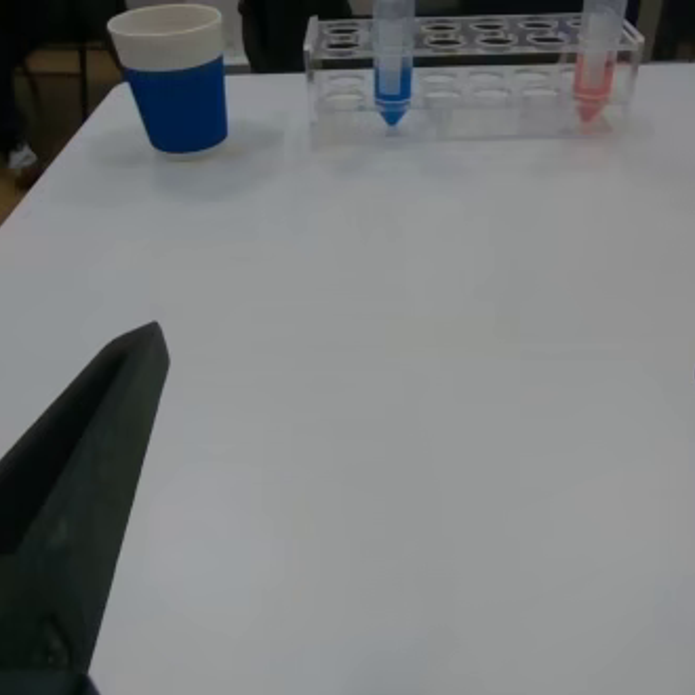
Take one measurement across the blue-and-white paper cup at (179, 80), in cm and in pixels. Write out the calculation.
Physical span ≈ 6.3 cm
Endpoints: (128, 85), (221, 76)
Span in the image = √((221 - 128)² + (85 - 76)²) = 93 px
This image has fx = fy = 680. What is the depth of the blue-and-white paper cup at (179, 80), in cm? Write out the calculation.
Depth = focal length · physical span / span in the image = 680 · 6.3 / 93 = 46.1 cm
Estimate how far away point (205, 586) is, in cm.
24.8
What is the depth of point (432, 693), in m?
0.217
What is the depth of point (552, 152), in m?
0.498
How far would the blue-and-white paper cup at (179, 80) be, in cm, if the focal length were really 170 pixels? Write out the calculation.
Depth = focal length · physical span / span in the image = 170 · 6.3 / 93 = 11.5 cm
